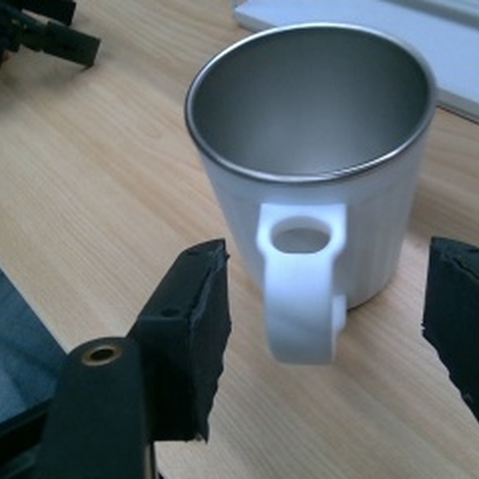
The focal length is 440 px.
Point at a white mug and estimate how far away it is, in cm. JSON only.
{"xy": [310, 100], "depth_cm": 19.0}
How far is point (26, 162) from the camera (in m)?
0.294
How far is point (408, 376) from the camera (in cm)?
18.8
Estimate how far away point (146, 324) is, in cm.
7.0
